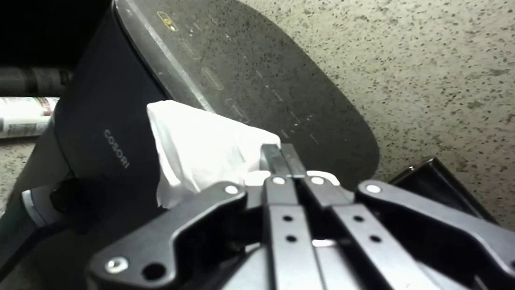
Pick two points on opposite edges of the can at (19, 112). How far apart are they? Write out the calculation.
Physical size ≈ 5.3 cm
Endpoints: (19, 97), (19, 137)
Size in the image = 137 − 97 = 40 px
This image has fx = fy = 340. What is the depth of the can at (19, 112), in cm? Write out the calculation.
Depth = focal length × physical size / size in the image = 340 × 5.3 / 40 = 45.0 cm
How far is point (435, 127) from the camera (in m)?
0.38
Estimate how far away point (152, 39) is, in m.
0.25
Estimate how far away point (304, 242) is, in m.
0.08
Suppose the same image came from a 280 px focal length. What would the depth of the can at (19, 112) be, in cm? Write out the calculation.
Depth = focal length × physical size / size in the image = 280 × 5.3 / 40 = 37.1 cm
